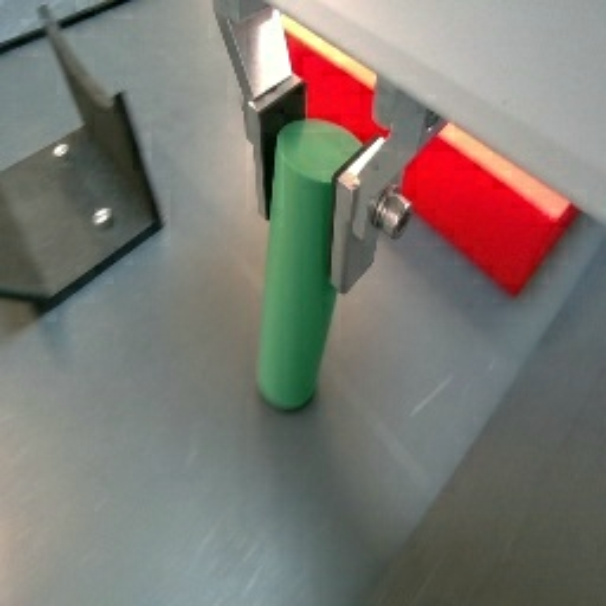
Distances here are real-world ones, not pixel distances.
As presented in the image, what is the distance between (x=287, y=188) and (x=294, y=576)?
0.398 feet

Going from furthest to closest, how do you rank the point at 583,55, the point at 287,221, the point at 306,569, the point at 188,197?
1. the point at 188,197
2. the point at 306,569
3. the point at 287,221
4. the point at 583,55

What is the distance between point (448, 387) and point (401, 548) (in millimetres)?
69

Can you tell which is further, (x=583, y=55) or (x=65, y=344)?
(x=65, y=344)

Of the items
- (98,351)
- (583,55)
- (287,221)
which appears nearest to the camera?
(583,55)

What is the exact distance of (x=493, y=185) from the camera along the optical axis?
0.663 feet

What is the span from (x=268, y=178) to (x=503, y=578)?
13.4 cm

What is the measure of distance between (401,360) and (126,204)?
199 millimetres

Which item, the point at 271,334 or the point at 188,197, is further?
the point at 188,197

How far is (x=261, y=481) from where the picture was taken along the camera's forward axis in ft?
0.576

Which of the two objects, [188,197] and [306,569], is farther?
[188,197]

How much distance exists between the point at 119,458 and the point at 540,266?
0.849 ft

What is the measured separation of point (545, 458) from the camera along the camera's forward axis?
0.477 ft

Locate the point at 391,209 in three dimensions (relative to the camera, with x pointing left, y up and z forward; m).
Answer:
(-0.029, 0.021, 0.110)

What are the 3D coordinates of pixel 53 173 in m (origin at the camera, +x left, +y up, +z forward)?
(0.182, 0.072, 0.274)

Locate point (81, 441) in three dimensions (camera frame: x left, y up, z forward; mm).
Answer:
(109, -53, 186)

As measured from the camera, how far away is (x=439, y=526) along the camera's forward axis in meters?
0.150

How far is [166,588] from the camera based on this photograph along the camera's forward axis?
156mm

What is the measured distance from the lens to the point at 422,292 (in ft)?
0.738

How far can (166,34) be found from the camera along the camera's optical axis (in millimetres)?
390

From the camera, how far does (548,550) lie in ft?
0.394

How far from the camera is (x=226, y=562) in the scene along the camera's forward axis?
0.525ft

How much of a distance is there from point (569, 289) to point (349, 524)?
17.3cm
